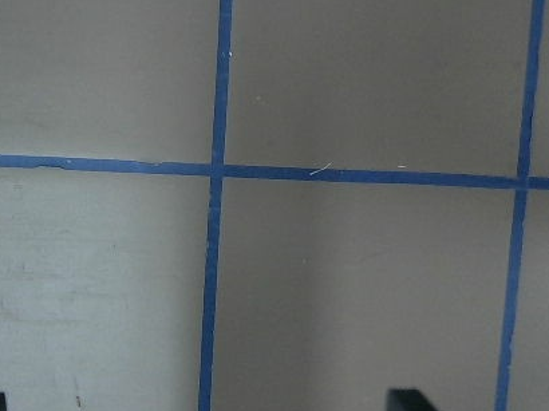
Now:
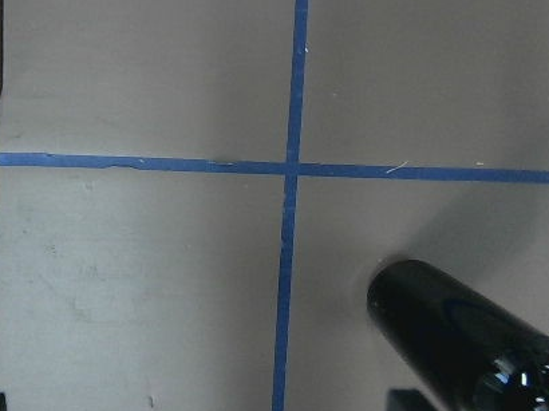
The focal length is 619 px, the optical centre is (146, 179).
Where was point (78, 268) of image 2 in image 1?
[6, 267]
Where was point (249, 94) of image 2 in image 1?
[175, 96]
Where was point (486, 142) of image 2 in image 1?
[408, 145]
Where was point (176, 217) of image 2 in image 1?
[103, 217]
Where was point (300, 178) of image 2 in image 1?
[225, 179]
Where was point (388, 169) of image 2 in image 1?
[312, 171]
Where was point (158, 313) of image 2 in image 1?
[86, 313]
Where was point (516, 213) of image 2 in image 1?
[438, 216]
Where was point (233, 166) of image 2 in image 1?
[159, 167]
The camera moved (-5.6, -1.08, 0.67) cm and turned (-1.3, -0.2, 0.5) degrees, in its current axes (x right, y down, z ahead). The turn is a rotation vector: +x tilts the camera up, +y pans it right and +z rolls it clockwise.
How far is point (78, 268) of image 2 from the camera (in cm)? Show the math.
Same point in image 1: (6, 267)
Lens distortion: small
Corrected for the turn = (6, 267) rotated by (1.3, 0.2, -0.5) degrees = (9, 254)
Shift in x = 9 - 78 = -69 px
Pixels from centre = 9 - 146 = -137 px
Depth = (focal length * move right - pixels from centre * move ahead) / shift = (619 * (-5.6) - (-137) * 0.67) / (-69) = (-3466.4 - (-91.79)) / (-69) = -3374.61 / (-69) = 48.9 cm
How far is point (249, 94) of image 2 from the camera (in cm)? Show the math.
Same point in image 1: (175, 96)
Lens distortion: small
Corrected for the turn = (175, 96) rotated by (1.3, 0.2, -0.5) degrees = (176, 81)
Shift in x = 176 - 249 = -73 px
Pixels from centre = 176 - 146 = 30 px
Depth = (focal length * move right - pixels from centre * move ahead) / shift = (619 * (-5.6) - 30 * 0.67) / (-73) = (-3466.4 - 20.1) / (-73) = -3486.5 / (-73) = 47.8 cm
